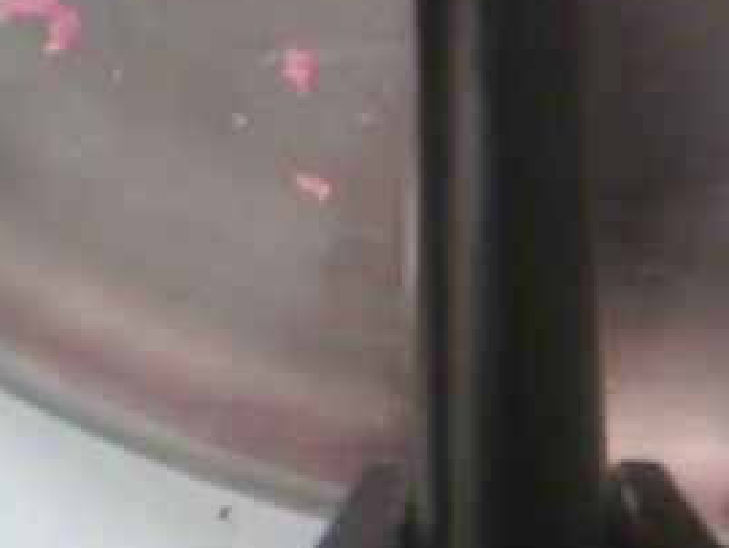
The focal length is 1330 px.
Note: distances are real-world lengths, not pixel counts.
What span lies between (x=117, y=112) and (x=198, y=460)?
0.035m

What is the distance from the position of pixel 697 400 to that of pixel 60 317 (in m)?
0.062

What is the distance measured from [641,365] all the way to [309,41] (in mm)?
44

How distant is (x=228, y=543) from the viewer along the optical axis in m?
0.140

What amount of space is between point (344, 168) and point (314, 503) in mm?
33

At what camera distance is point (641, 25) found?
0.122 m

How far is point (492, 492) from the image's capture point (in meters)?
0.106

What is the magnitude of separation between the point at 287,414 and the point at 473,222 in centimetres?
3.1

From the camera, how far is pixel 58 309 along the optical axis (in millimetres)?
134

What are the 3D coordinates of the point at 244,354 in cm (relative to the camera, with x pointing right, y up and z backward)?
(-1.2, -0.8, -13.1)

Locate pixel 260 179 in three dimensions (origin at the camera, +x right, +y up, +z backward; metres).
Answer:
(-0.010, 0.009, -0.128)

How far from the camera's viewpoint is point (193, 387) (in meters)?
0.132

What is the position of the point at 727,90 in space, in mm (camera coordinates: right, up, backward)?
(34, 17, -121)

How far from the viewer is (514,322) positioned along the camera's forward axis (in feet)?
0.355

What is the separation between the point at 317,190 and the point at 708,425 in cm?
4.4

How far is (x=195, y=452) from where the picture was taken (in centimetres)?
13.3

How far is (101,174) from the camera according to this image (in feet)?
0.430

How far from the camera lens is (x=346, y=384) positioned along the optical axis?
12.9 centimetres
